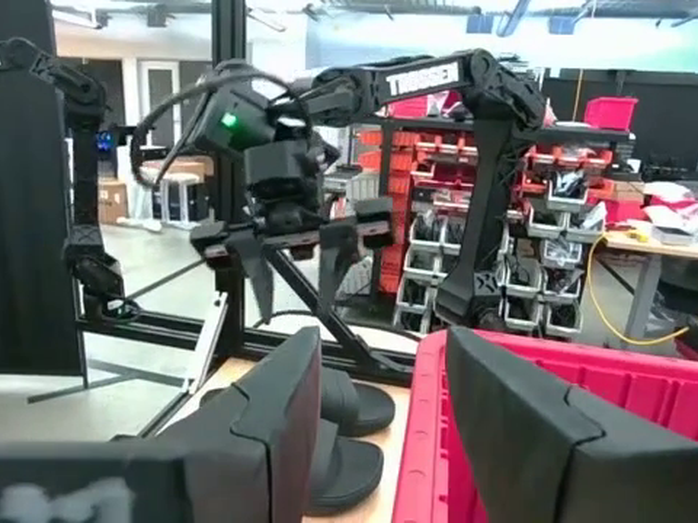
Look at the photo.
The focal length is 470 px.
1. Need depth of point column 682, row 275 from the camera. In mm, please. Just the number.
2374
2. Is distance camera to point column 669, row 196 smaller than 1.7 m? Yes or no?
No.
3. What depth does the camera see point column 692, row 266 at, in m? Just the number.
2.392
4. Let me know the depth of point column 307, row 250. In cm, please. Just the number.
43.6
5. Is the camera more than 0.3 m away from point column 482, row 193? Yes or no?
Yes.
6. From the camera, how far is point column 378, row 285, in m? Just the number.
2.720
